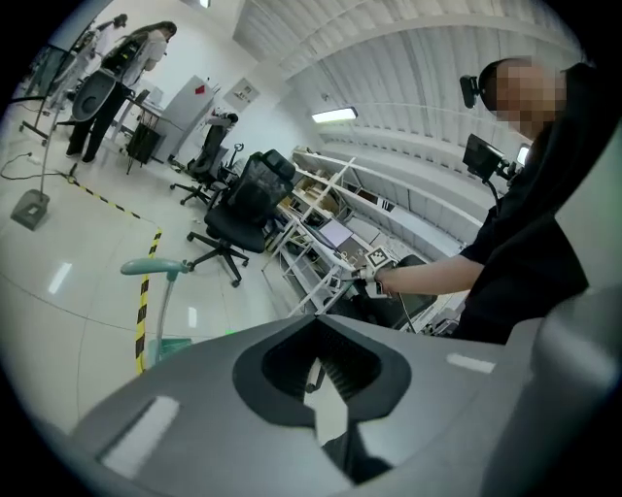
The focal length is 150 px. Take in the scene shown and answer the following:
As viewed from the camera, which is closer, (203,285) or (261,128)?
(203,285)

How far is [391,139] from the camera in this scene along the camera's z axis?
204.5 cm

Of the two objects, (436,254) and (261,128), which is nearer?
(436,254)

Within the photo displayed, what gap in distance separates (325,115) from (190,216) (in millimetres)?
2808

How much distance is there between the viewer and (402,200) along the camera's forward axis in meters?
1.835

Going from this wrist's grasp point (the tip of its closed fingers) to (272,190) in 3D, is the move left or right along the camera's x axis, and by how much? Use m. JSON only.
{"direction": "left", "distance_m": 0.395}

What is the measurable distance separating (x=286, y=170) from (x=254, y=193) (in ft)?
1.287

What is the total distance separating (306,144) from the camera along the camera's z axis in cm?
346.3

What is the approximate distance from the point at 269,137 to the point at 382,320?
3.876 meters

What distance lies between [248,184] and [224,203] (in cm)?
28.4

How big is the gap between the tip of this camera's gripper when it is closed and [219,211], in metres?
1.218

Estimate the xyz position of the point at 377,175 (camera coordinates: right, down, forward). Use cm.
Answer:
(86.1, -93.8, 172.8)

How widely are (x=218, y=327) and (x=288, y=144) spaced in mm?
3862

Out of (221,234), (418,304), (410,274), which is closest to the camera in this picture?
(410,274)

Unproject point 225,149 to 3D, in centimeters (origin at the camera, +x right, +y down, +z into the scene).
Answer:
(-103.9, -118.1, 143.7)

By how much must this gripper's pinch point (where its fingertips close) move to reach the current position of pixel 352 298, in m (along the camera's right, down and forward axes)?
(0.378, 0.447, 1.225)

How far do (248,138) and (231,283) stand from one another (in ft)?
9.968

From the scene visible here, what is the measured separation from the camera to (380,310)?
115.1 centimetres

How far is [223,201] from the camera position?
1205mm

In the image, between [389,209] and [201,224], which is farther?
[389,209]

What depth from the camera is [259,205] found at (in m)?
1.354

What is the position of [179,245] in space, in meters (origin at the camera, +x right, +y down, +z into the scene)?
(-1.128, -0.011, 1.002)

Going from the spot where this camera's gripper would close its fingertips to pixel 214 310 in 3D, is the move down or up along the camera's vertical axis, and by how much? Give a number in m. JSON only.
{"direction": "down", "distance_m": 0.378}

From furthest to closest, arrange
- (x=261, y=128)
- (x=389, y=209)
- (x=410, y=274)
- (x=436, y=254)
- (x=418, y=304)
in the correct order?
1. (x=389, y=209)
2. (x=261, y=128)
3. (x=436, y=254)
4. (x=418, y=304)
5. (x=410, y=274)

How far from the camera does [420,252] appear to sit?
160.6 centimetres

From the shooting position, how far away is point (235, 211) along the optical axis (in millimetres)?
1282

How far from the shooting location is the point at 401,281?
15.52 inches
